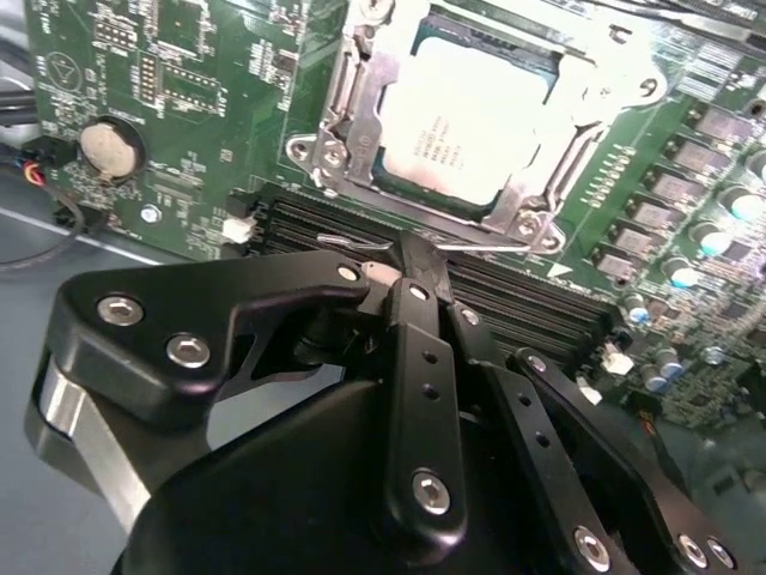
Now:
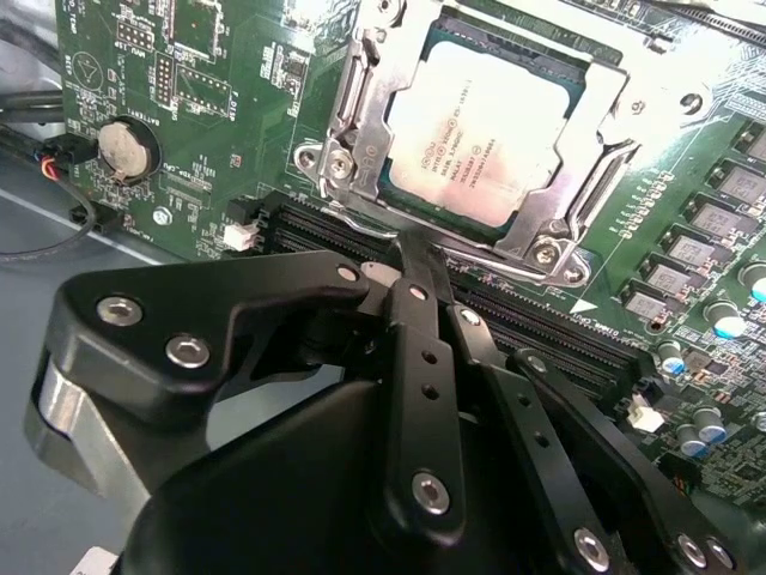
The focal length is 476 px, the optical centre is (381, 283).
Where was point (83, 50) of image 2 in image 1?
[57, 51]
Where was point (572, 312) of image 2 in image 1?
[550, 275]
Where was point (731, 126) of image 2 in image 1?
[682, 105]
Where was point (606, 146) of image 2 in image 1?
[578, 127]
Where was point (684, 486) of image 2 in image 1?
[648, 418]
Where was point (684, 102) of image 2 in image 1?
[643, 86]
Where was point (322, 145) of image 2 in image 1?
[315, 137]
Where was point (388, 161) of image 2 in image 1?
[381, 149]
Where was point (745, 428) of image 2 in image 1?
[695, 362]
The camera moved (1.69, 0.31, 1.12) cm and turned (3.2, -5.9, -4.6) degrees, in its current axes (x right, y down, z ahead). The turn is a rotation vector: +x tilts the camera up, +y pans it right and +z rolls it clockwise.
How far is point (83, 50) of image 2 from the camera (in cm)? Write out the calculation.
Same point in image 1: (57, 51)
Lens distortion: small
Corrected for the turn = (57, 51) rotated by (-3.2, 5.9, 4.6) degrees = (148, 74)
Disparity in x = 148 − 83 = 65 px
Pixels from centre = 148 − 381 = -233 px
Depth = (focal length × move right − pixels from centre × move ahead) / disparity = (476 × 1.69 − (-233) × 1.12) / 65 = (804.44 − (-260.96)) / 65 = 1065.4 / 65 = 16.4 cm
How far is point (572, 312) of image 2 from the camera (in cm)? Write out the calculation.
Same point in image 1: (550, 275)
Lens distortion: small
Corrected for the turn = (550, 275) rotated by (-3.2, 5.9, 4.6) degrees = (607, 318)
Disparity in x = 607 − 572 = 35 px
Pixels from centre = 607 − 381 = 226 px
Depth = (focal length × move right − pixels from centre × move ahead) / disparity = (476 × 1.69 − 226 × 1.12) / 35 = (804.44 − 253.12) / 35 = 551.32 / 35 = 15.8 cm
